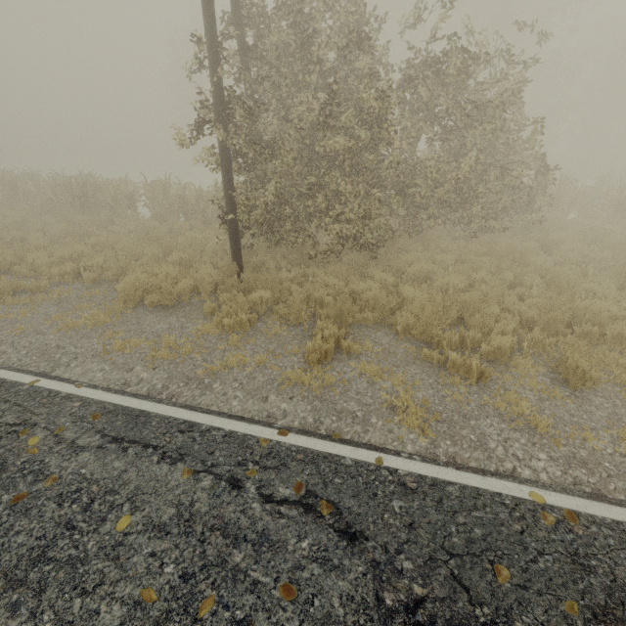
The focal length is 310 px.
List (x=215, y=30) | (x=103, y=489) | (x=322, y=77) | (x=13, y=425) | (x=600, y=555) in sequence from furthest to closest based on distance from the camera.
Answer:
(x=322, y=77)
(x=215, y=30)
(x=13, y=425)
(x=103, y=489)
(x=600, y=555)

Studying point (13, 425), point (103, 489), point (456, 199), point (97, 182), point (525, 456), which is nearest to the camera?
point (103, 489)

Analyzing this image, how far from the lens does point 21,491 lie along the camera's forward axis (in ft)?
11.0

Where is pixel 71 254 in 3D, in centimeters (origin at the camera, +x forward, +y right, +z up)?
(1025, -790, 191)

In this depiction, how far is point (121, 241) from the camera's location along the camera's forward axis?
37.8ft

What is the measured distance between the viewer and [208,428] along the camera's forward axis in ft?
13.4

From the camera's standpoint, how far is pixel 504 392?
15.8 feet

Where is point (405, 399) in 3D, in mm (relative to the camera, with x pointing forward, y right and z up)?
(4641, 1370, -1283)

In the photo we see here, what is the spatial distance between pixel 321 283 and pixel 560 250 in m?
8.08

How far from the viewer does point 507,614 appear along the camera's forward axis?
8.06 feet

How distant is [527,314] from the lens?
6590 millimetres

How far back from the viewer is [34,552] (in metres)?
2.84

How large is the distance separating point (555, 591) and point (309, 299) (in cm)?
595

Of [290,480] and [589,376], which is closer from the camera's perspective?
[290,480]

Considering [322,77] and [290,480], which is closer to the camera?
[290,480]

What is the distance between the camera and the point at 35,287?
26.1 ft

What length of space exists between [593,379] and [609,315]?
10.0ft

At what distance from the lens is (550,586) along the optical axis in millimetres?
2615

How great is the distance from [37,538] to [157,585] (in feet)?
4.37

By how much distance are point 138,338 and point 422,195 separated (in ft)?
25.5

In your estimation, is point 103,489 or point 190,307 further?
point 190,307

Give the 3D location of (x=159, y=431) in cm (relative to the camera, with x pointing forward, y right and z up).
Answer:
(405, -198, -154)

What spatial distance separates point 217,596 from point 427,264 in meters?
7.89
